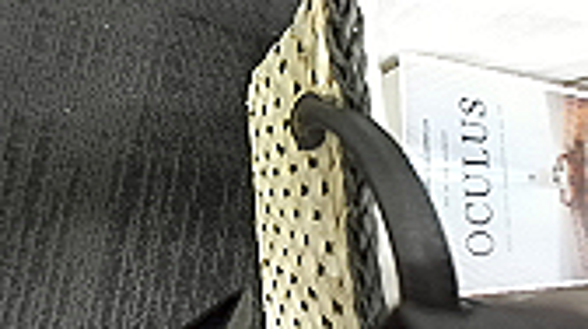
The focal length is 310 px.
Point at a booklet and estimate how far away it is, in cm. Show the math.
Pixel: (488, 127)
Endpoints: (484, 71), (484, 292)
Size in the image = 292 - 71 = 221 px
Actual size: about 17.2 cm
Depth = focal length * actual size / size in the image = 310 * 17.2 / 221 = 24.1 cm
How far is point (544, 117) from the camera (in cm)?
27.3
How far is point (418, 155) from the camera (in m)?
0.221
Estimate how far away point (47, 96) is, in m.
0.233
